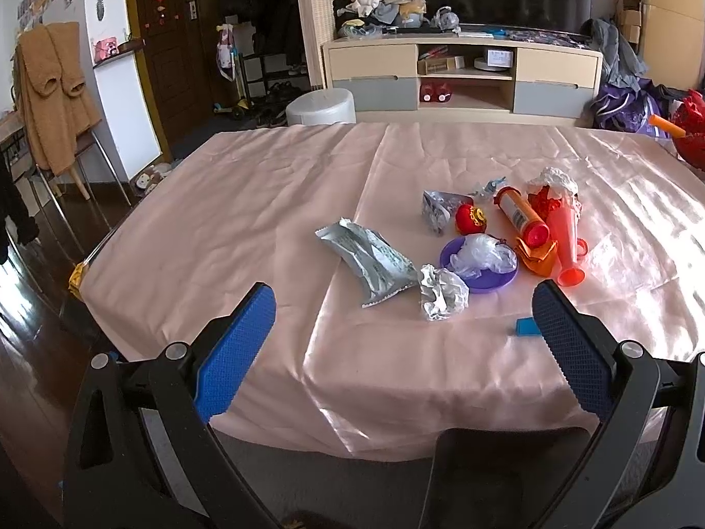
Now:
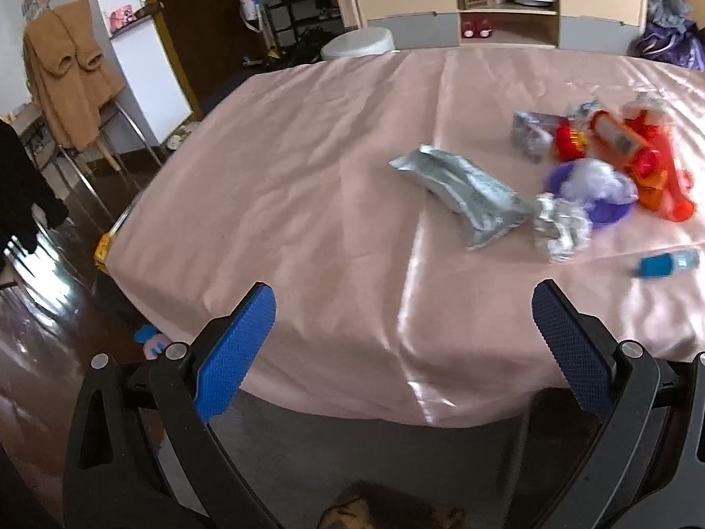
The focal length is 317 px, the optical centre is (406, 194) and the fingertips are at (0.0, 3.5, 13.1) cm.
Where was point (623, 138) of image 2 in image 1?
[518, 213]
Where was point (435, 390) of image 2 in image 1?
[344, 419]
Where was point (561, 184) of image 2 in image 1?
[451, 256]
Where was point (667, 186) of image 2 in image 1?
[558, 255]
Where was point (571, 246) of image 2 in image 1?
[445, 308]
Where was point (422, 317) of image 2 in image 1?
[323, 356]
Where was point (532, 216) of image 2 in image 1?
[418, 282]
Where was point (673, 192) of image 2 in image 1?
[563, 260]
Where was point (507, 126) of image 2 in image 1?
[420, 202]
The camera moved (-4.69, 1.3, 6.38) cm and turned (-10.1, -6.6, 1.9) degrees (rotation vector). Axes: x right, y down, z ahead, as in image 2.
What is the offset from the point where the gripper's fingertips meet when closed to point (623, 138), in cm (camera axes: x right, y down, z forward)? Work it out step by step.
Same point in image 1: (518, 213)
Lens distortion: too large to triangulate
Depth by eye: about 24.3 cm
Right of the camera: about 20.4 cm
Down from the camera: about -5.3 cm
Offset = (right, down, depth) - fingertips = (20.4, -5.3, 24.3) - (0.0, 3.5, 13.1) = (20.4, -8.8, 11.2) cm
Between the fingers? no
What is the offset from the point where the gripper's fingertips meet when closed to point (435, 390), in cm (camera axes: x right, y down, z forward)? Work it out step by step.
Same point in image 1: (344, 419)
Lens distortion: too large to triangulate
Depth by eye: about 22.4 cm
Right of the camera: about 2.4 cm
Down from the camera: about 16.1 cm
Offset = (right, down, depth) - fingertips = (2.4, 16.1, 22.4) - (0.0, 3.5, 13.1) = (2.4, 12.6, 9.3) cm
Between the fingers? no
